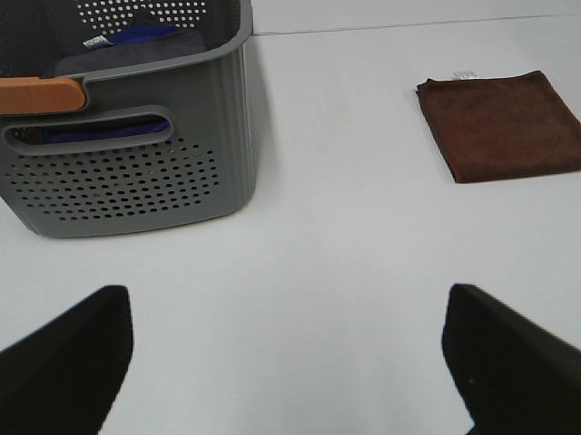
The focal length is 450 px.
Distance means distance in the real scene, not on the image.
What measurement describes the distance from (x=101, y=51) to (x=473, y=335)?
0.550m

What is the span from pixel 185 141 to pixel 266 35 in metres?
0.361

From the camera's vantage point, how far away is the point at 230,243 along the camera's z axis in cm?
42.1

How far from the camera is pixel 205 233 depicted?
430mm

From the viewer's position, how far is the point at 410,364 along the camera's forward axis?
0.347 metres

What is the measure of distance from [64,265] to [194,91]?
0.219 meters

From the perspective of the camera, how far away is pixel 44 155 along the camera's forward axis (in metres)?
0.332

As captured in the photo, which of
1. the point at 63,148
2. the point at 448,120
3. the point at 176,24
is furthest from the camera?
the point at 176,24

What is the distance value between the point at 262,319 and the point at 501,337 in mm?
296

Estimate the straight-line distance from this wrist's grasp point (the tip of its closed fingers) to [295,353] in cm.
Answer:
25.2

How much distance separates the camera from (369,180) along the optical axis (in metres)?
0.468

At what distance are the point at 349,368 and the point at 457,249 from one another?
5.92 inches

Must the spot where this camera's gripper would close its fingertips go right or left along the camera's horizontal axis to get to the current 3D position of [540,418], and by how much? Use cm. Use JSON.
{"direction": "right", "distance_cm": 4.5}

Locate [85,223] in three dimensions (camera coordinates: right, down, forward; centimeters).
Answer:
(-18.3, 2.3, 40.6)

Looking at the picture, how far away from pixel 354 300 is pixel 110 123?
0.786 ft

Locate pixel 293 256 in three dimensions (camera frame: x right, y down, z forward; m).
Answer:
(0.004, 0.054, 0.412)

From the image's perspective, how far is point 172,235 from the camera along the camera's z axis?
0.429m

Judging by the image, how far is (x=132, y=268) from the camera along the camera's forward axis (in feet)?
1.335

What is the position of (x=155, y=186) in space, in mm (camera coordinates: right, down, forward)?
(-113, -10, 380)

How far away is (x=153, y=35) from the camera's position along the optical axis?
55.5cm

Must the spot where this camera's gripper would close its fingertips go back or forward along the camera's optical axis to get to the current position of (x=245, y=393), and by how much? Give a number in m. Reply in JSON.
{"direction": "forward", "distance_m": 0.215}

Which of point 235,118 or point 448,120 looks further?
point 448,120

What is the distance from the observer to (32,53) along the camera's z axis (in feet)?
1.662

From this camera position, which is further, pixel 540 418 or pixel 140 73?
pixel 140 73

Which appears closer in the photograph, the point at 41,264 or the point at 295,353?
the point at 295,353

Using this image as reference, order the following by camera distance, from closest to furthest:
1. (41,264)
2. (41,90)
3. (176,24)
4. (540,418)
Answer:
(540,418), (41,90), (41,264), (176,24)

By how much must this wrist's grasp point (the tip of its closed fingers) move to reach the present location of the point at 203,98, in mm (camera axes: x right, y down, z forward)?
(-60, -102, 195)
